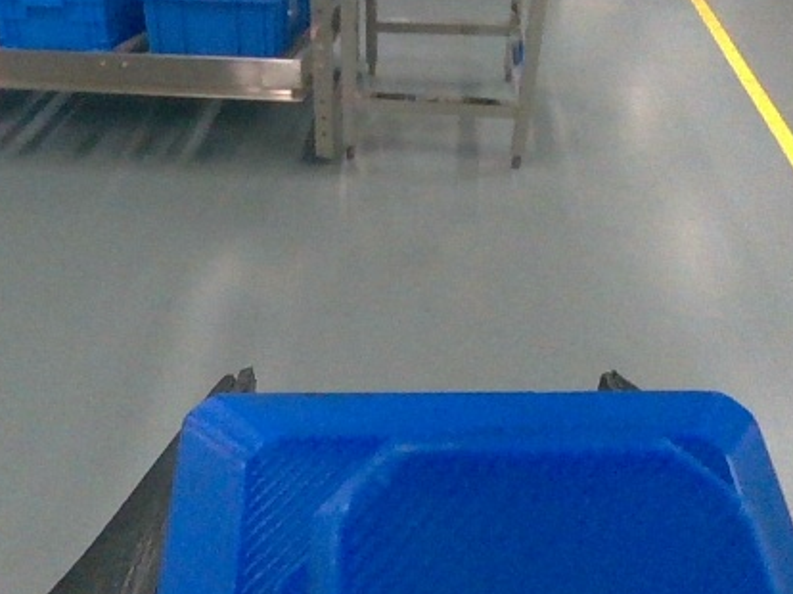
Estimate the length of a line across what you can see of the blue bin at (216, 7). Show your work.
Physical size ≈ 39.6 cm
Edges: (146, 7), (305, 7)
Apparent size = 305 - 146 = 159 px
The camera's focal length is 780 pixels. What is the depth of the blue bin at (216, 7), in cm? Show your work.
Depth = focal length · physical size / apparent size = 780 · 39.6 / 159 = 194.3 cm
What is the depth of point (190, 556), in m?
0.066
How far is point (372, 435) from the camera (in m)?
0.066
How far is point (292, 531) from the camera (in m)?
0.064
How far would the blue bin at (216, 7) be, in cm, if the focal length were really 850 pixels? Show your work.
Depth = focal length · physical size / apparent size = 850 · 39.6 / 159 = 211.7 cm
